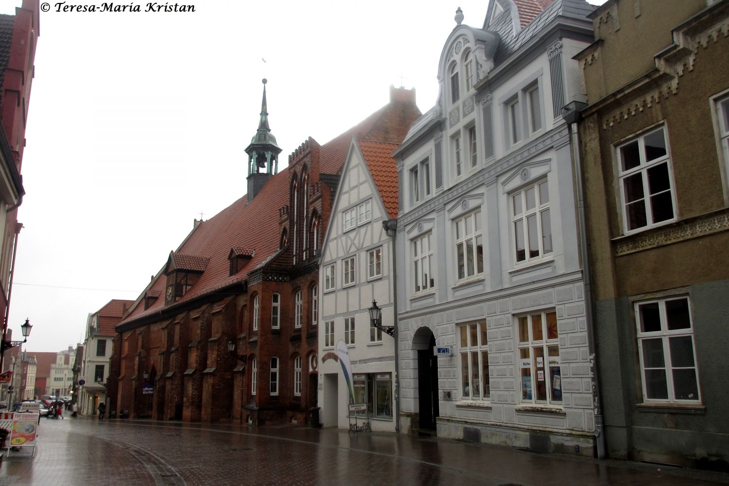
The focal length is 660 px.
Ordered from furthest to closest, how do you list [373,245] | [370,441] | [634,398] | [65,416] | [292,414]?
[65,416] → [292,414] → [373,245] → [370,441] → [634,398]

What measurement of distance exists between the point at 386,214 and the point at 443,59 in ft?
20.0

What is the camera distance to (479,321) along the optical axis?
18.1 metres

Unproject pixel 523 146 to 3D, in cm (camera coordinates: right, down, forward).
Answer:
(393, -239, 1642)

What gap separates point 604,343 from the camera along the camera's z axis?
44.4 feet

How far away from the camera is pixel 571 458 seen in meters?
13.6

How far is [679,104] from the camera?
1229 cm

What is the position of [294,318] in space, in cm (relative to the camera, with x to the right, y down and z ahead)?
(-344, 369, 3259)

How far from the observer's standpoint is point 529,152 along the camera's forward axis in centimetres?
1620

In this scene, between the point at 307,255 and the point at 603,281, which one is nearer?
the point at 603,281

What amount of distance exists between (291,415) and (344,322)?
7.07 m

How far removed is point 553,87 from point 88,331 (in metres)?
68.8

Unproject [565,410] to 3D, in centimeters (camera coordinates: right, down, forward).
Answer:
(436, 362, 1441)

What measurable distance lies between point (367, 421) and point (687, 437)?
46.8 ft

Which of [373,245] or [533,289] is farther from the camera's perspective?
[373,245]

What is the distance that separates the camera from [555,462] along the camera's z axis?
13.1 meters

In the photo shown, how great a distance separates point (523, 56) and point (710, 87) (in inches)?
225

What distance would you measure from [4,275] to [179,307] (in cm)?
2165

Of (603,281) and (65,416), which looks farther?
(65,416)

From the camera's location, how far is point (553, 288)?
15.1 m

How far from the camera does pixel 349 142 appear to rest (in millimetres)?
35250

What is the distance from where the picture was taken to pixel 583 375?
1395cm

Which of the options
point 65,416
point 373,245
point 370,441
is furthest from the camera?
point 65,416
